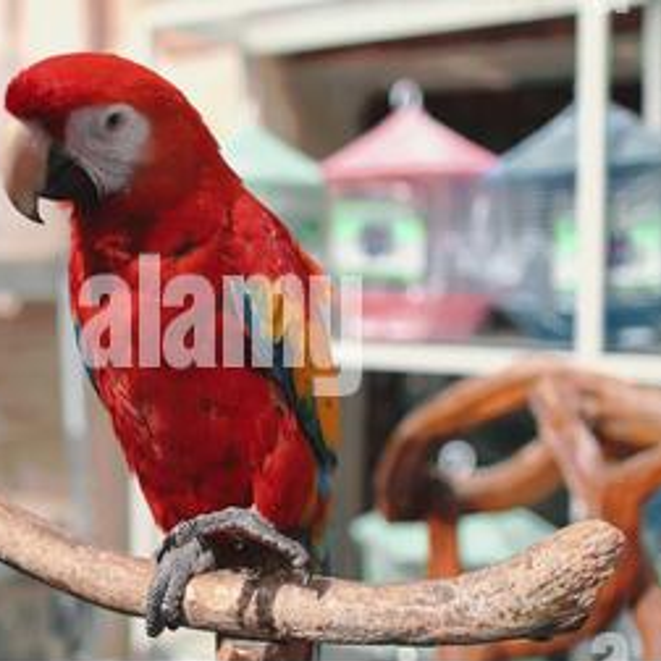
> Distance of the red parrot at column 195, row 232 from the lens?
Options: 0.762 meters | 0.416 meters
0.762 meters
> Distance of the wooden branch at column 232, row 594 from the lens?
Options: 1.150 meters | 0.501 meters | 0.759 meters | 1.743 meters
0.759 meters
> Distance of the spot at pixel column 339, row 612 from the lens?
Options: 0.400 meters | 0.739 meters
0.739 meters
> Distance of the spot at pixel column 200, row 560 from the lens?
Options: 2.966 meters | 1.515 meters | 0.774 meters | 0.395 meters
0.774 meters
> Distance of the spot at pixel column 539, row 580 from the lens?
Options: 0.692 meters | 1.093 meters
0.692 meters
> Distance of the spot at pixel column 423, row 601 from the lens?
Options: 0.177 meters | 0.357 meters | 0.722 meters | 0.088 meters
0.722 meters
